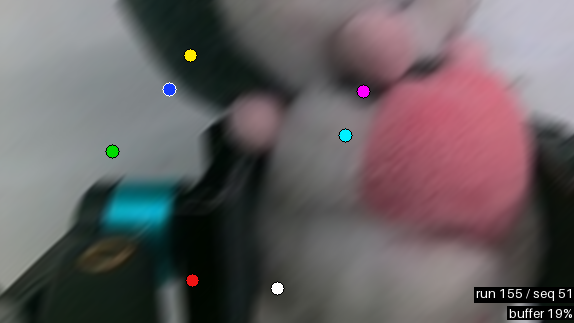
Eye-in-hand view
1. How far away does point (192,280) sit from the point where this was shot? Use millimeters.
78
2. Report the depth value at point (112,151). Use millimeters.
157
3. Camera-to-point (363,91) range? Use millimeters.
62
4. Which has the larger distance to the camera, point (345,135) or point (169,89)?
point (169,89)
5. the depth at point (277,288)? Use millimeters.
80
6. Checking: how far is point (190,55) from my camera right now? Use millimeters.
65
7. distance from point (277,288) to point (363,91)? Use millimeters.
33
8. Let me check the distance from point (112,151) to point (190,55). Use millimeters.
100
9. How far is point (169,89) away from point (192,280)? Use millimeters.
92
